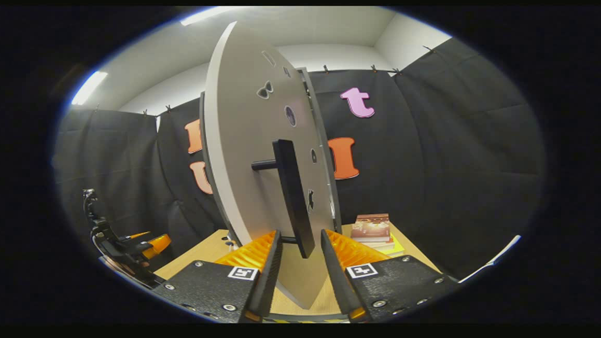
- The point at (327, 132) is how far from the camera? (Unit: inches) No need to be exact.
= 43
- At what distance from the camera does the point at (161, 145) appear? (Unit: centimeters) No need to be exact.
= 99
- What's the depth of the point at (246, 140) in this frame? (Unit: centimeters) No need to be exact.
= 15
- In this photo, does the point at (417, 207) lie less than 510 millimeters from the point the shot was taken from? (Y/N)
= N.
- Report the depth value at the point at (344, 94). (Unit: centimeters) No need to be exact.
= 109
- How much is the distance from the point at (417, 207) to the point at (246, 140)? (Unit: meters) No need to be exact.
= 1.35
